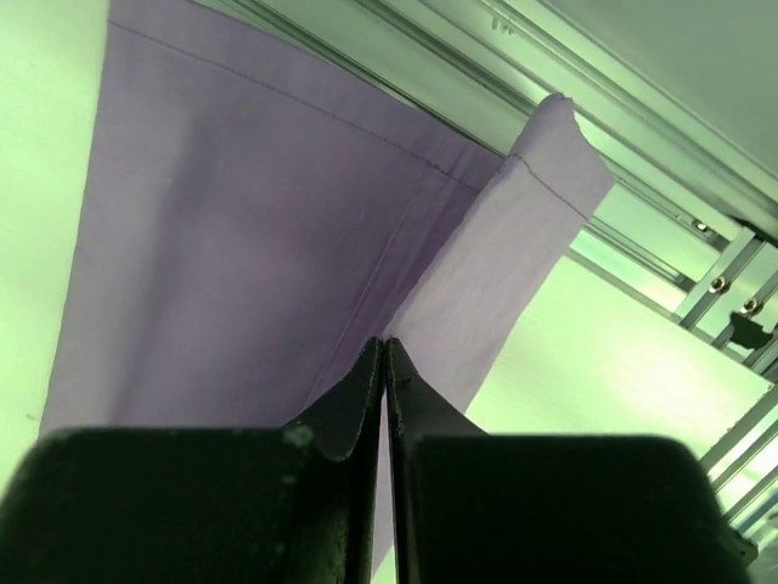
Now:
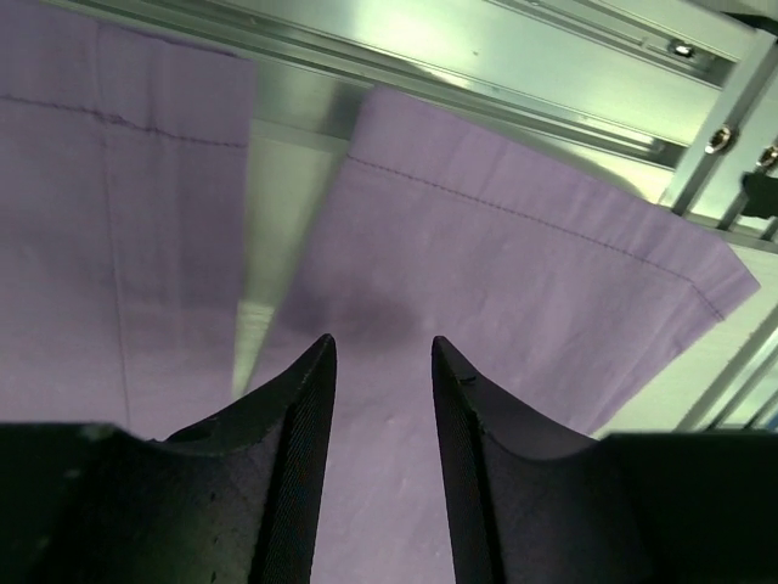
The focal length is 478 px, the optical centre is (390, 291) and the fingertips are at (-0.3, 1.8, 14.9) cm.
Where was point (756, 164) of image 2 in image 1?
[742, 309]
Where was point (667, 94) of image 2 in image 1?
[689, 248]
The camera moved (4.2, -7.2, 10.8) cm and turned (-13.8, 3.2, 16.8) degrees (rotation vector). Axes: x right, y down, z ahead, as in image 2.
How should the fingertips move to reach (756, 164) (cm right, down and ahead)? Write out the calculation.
In image 1: (742, 309)
Lens distortion: small
With the camera's turn undone = (742, 309) rotated by (13.8, -3.2, -16.8) degrees = (691, 95)
Parallax in y = 95 - 164 = -69 px
Pixels from centre = 95 - 291 = -196 px
Depth = (focal length * move down - pixels from centre * move ahead) / parallax = (478 * (-7.2) - (-196) * 10.8) / (-69) = (-3441.6 - (-2116.8)) / (-69) = -1324.8 / (-69) = 19.2 cm
Right of the camera ~ 14.9 cm
Down from the camera ~ -5.1 cm
From the fingertips = (right, down, depth) - fingertips = (14.9, -5.1, 19.2) - (-0.3, 1.8, 14.9) = (15.2, -6.9, 4.3) cm
Would the fingertips close on that exact spot? no
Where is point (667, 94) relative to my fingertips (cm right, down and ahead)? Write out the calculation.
In image 1: (689, 248)
Lens distortion: small
With the camera's turn undone = (689, 248) rotated by (13.8, -3.2, -16.8) degrees = (631, 45)
Parallax in y = 45 - 94 = -49 px
Pixels from centre = 45 - 291 = -246 px
Depth = (focal length * move down - pixels from centre * move ahead) / parallax = (478 * (-7.2) - (-246) * 10.8) / (-49) = (-3441.6 - (-2656.8)) / (-49) = -784.8 / (-49) = 16.0 cm
Right of the camera ~ 9.5 cm
Down from the camera ~ -6.6 cm
From the fingertips = (right, down, depth) - fingertips = (9.5, -6.6, 16.0) - (-0.3, 1.8, 14.9) = (9.8, -8.4, 1.1) cm
Would the fingertips close on that exact spot? no
